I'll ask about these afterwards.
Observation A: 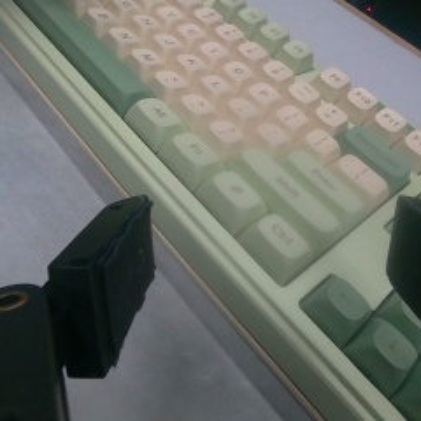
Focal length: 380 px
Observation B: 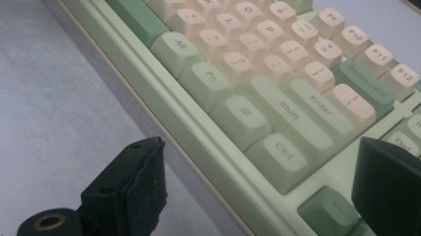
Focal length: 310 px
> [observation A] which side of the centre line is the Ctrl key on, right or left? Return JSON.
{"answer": "right"}
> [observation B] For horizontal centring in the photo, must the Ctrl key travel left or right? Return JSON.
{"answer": "left"}
